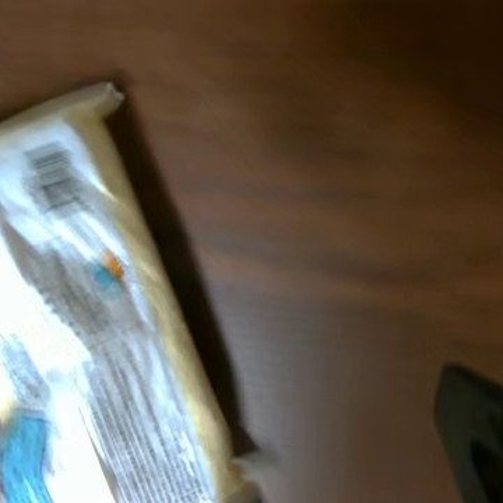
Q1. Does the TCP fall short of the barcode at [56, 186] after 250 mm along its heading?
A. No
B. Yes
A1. A

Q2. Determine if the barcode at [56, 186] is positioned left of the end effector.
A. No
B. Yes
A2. B

